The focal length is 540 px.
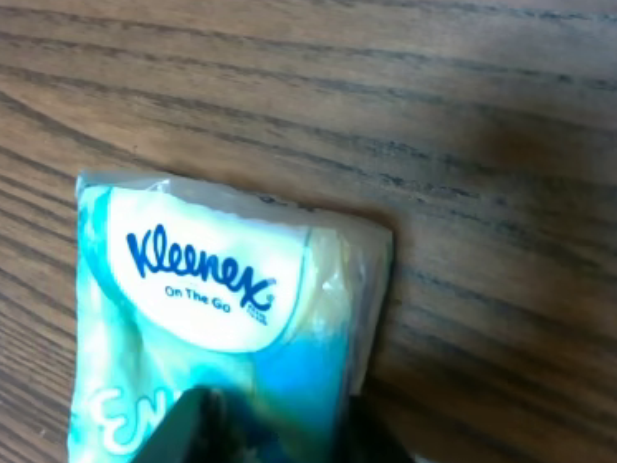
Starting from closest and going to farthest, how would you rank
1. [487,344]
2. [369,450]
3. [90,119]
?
[369,450], [487,344], [90,119]

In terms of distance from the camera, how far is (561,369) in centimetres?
9.0

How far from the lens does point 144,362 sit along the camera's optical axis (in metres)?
0.095

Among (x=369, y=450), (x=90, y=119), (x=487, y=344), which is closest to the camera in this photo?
(x=369, y=450)

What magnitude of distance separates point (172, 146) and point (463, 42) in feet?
0.197

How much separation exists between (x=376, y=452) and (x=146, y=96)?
83 millimetres

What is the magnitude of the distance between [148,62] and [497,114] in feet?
0.231

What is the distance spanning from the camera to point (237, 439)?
0.085 m

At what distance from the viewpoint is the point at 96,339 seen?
9.7 centimetres

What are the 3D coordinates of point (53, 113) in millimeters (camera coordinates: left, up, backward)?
(59, 27, -121)

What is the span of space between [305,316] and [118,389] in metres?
0.039

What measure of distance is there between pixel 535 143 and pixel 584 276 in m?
0.023

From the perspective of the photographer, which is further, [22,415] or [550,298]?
[22,415]

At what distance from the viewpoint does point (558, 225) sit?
0.289 feet

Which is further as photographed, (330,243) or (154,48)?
(154,48)

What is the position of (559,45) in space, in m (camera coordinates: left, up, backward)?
(-0.040, 0.029, -0.085)

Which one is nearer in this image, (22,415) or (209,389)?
(209,389)

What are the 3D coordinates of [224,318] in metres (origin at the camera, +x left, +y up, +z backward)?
(0.014, -0.014, -0.086)

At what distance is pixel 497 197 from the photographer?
3.57 inches

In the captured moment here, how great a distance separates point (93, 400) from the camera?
0.320 ft

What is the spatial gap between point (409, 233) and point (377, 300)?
0.013 meters

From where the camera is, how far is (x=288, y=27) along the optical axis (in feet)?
0.328

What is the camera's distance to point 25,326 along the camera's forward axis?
0.131m
